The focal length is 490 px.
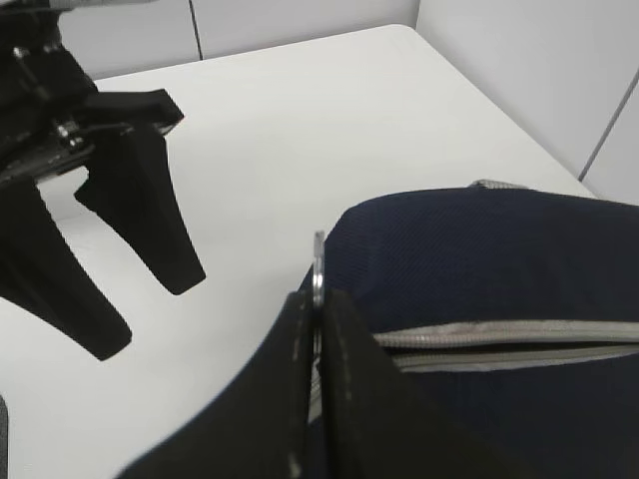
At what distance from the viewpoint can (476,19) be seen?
679 mm

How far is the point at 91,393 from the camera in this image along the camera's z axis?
0.383m

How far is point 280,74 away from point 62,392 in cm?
49.8

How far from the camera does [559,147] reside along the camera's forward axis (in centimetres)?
58.7

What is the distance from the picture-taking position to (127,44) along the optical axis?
26.39 inches

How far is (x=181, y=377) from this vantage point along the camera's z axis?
39.2cm

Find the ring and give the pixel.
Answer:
[317, 261]

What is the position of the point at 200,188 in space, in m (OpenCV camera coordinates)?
(-0.136, -0.037, 0.548)

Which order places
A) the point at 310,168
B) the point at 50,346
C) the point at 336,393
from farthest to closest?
the point at 310,168 > the point at 50,346 > the point at 336,393

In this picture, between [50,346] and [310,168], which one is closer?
[50,346]

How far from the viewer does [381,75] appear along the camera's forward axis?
0.712 meters

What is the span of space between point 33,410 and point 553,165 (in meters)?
0.567

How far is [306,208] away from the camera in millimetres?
527

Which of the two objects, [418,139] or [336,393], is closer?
[336,393]

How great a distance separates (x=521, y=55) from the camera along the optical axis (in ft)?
2.008

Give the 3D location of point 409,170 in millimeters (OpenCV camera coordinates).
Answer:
(102, -59, 568)

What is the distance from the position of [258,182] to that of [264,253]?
0.107m

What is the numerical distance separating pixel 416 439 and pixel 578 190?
0.557m
